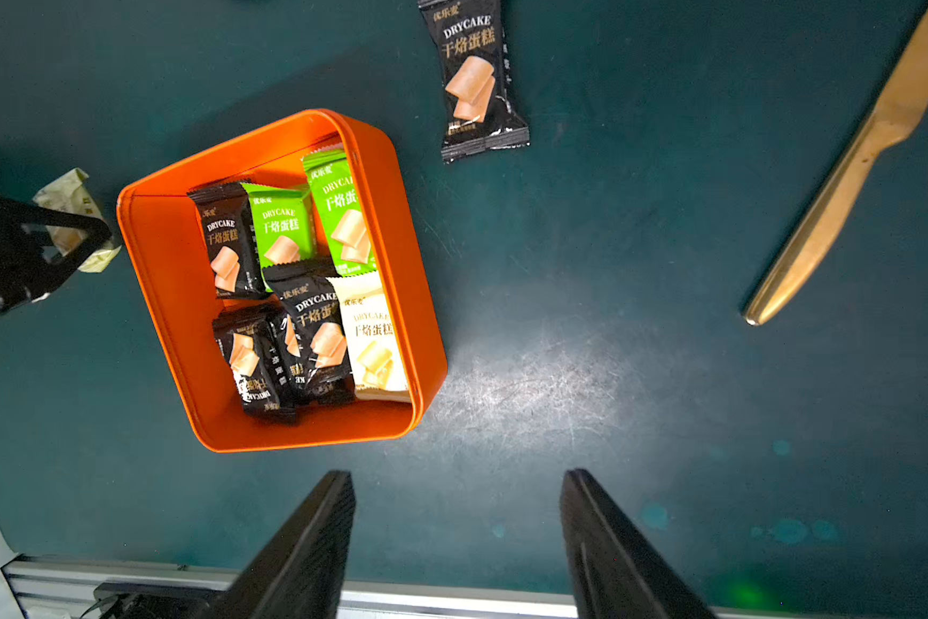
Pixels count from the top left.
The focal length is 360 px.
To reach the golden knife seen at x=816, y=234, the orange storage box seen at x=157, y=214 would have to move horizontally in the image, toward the right.
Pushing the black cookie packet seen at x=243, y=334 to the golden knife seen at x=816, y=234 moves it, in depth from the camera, closer
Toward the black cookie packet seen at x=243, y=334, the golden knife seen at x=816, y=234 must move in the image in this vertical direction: down.
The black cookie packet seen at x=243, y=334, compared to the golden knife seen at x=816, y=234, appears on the left side in the image.
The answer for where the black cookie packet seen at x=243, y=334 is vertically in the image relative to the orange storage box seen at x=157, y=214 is down.
